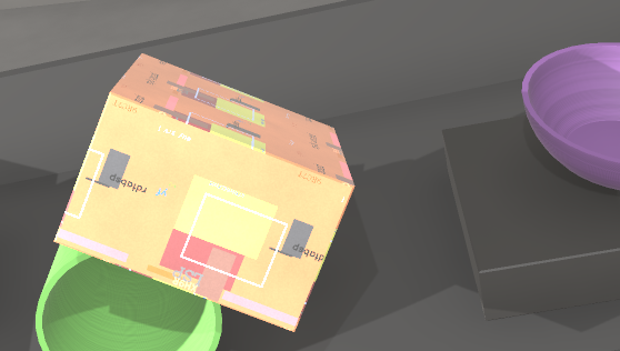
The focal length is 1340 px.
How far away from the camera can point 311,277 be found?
1.785 feet

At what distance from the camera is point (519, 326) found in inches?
24.64

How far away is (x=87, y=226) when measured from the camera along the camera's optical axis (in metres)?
0.537

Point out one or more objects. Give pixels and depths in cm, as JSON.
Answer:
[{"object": "box", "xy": [209, 191], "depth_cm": 53.6}]

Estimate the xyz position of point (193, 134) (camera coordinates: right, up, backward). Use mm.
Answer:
(-46, 16, -531)

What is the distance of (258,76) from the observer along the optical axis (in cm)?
83.4

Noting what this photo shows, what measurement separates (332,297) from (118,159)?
7.10 inches

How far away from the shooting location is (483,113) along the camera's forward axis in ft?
2.686

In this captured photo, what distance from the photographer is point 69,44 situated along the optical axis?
1057 millimetres

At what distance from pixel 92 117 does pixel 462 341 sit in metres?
0.319

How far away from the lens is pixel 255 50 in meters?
0.826

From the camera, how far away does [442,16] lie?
0.827 m

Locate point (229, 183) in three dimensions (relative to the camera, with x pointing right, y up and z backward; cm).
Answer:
(-3.2, -0.3, -53.5)
